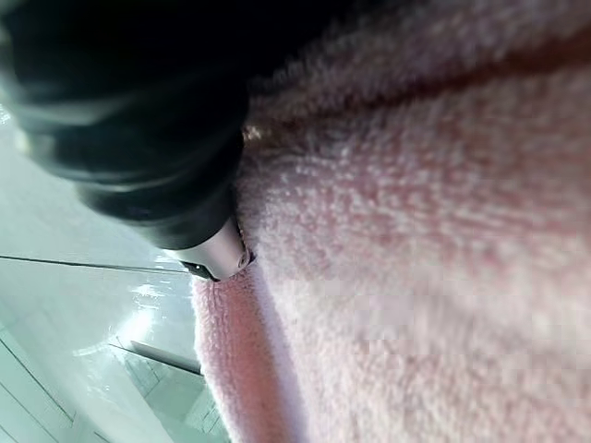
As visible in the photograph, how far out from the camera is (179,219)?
8.6 cm

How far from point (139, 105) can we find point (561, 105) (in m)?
0.098

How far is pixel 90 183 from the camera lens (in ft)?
0.244

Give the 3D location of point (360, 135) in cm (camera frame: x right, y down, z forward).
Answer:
(2.6, -3.2, 9.5)

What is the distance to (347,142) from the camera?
0.317 ft

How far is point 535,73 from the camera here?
7.0 cm

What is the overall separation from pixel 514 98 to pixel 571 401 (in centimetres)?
9.5

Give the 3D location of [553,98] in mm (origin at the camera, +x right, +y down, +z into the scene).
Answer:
(66, -33, 70)

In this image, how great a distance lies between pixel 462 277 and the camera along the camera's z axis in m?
0.099

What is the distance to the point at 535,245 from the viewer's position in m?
0.084

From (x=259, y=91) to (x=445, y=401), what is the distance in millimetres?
131

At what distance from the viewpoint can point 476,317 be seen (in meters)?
0.102

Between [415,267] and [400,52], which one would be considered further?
[415,267]

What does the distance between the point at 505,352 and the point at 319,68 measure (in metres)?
0.112

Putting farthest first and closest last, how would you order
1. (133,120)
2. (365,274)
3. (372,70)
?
(365,274)
(372,70)
(133,120)

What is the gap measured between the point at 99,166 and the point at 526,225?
0.378 feet

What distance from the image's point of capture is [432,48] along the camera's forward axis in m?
0.075

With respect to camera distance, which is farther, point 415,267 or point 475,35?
point 415,267

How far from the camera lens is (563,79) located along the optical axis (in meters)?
0.067

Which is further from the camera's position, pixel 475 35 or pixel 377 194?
pixel 377 194

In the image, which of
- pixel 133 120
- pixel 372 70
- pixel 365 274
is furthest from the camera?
pixel 365 274

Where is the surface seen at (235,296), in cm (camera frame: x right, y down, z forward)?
(-1.9, 2.6, 12.3)

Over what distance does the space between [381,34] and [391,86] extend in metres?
0.014
